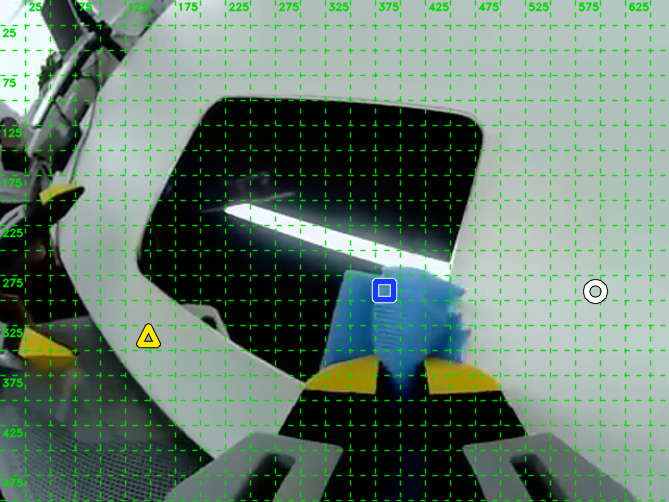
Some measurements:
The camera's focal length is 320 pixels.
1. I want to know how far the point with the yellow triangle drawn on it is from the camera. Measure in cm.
20.9 centimeters
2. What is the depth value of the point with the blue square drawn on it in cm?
11.4 centimeters
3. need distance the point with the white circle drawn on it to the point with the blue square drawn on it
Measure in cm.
10.1 centimeters
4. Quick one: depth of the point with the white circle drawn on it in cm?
11.0 centimeters
